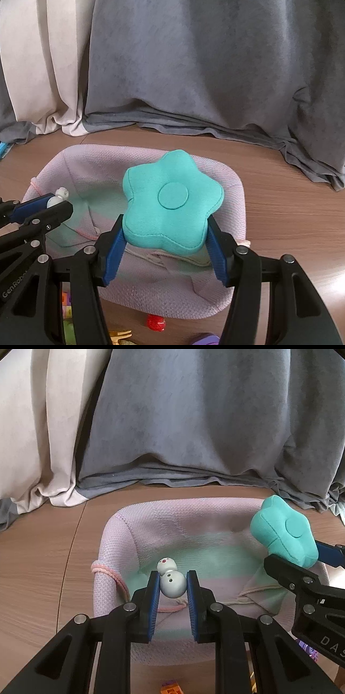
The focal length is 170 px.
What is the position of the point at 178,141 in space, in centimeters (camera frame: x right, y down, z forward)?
(1.4, -7.4, 38.4)

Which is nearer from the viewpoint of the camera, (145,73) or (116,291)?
(116,291)

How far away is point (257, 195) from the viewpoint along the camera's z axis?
27.7cm

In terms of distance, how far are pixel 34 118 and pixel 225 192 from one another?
507 mm

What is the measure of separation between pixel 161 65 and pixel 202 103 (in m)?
0.125

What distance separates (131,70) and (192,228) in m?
0.295

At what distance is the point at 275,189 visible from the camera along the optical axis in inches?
11.18

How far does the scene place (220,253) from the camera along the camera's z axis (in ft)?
0.245

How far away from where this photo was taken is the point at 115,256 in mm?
79

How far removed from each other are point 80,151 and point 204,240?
0.179 meters

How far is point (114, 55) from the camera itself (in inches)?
9.20

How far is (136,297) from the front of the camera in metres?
0.088

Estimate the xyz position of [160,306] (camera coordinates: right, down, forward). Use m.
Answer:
(-0.007, 0.091, 0.085)

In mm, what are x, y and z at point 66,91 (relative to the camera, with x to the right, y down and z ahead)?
(-257, -200, 307)

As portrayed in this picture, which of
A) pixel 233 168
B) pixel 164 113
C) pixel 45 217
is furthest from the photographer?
pixel 164 113

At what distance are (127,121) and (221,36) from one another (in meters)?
0.313

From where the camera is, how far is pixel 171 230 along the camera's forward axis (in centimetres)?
9.8

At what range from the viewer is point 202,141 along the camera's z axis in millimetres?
386

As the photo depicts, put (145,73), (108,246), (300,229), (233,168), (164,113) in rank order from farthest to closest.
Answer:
(164,113)
(233,168)
(145,73)
(300,229)
(108,246)

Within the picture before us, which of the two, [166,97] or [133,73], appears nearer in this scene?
[133,73]

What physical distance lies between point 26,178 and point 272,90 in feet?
1.953

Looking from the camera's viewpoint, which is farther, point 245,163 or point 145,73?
point 245,163

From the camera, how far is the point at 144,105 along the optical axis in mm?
379
